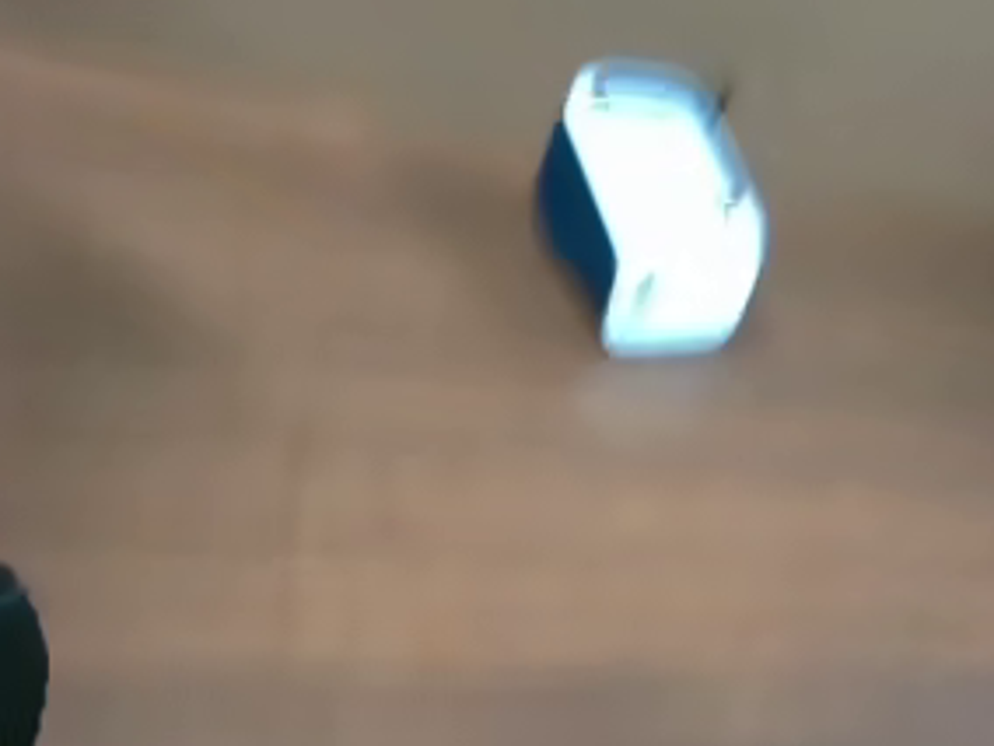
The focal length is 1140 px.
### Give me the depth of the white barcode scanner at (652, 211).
Maybe 22.0 in.

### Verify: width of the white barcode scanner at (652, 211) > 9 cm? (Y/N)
Y.

